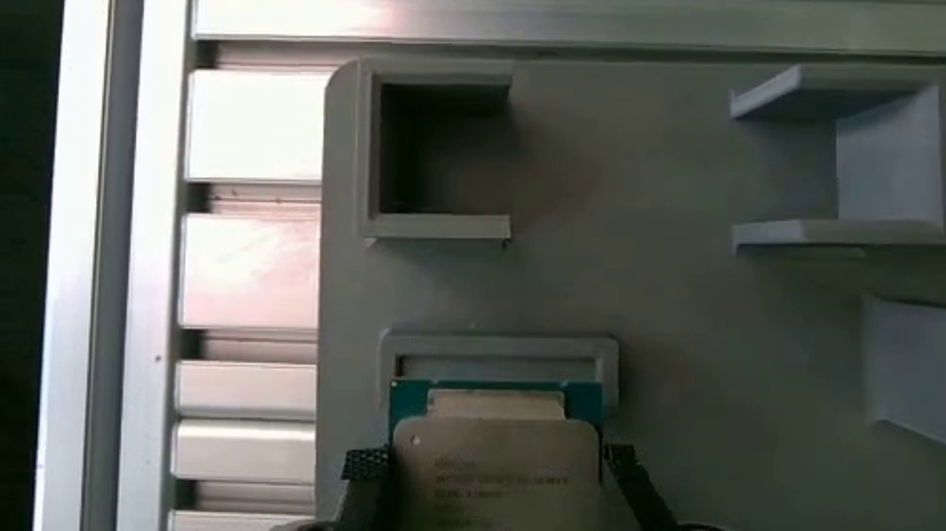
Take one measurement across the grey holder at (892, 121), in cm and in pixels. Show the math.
True span ≈ 3.8 cm
Edge pixels: (842, 66), (844, 244)
Span in pixels = √((844 − 842)² + (244 − 66)²) = 178 px
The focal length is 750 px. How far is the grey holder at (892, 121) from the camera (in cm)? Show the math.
Distance = focal length × true span / span in pixels = 750 × 3.8 / 178 = 16.0 cm
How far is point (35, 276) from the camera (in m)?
1.04
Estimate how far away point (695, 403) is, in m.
0.19
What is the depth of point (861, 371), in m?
0.19
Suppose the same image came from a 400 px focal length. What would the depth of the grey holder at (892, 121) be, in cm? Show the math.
Distance = focal length × true span / span in pixels = 400 × 3.8 / 178 = 8.5 cm
